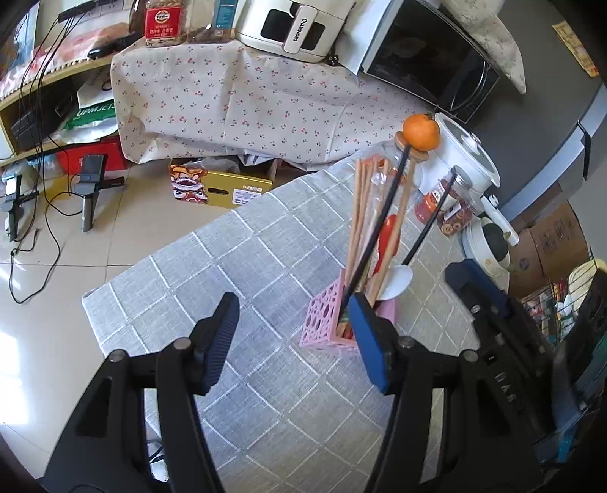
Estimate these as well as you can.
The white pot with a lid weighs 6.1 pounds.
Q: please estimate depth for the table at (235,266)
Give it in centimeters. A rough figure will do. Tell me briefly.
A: The estimated depth of the table at (235,266) from the camera is 30 centimeters.
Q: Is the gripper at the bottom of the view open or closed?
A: It is open.
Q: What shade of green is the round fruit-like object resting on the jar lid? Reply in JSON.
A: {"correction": "the round object is not green", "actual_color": "orange"}
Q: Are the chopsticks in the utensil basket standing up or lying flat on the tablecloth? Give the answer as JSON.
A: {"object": "chopsticks", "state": "standing up"}
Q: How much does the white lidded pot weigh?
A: The white lidded pot weighs 6.1 pounds.
